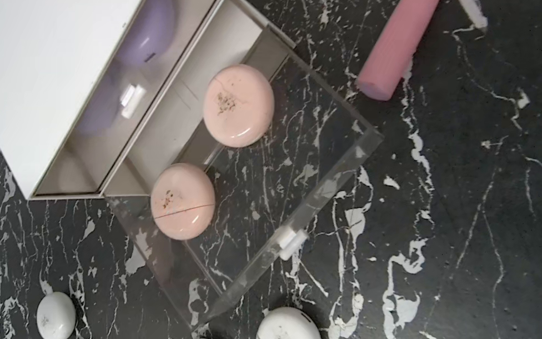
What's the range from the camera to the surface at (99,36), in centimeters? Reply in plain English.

Around 18.5 cm.

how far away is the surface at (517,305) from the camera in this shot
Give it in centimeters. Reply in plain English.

22.8 cm from the camera.

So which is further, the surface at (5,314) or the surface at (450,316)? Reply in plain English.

The surface at (5,314), by depth.

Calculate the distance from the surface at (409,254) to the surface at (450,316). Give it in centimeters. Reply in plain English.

Roughly 4.1 cm.

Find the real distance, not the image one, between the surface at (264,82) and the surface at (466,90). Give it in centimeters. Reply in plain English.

Somewhere around 12.9 cm.

